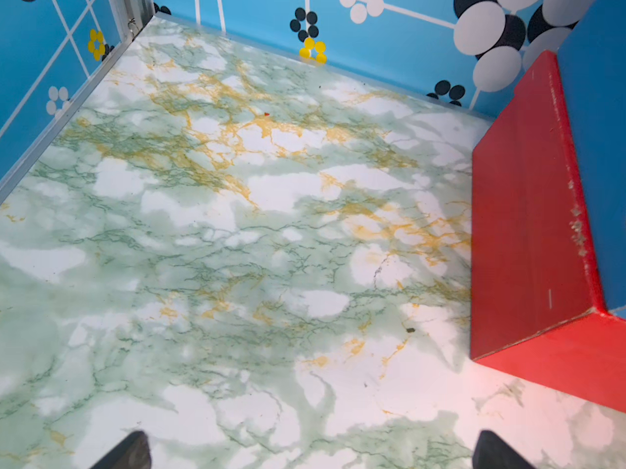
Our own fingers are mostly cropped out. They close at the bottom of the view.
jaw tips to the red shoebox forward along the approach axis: 10.5 cm
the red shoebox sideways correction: 15.2 cm to the right
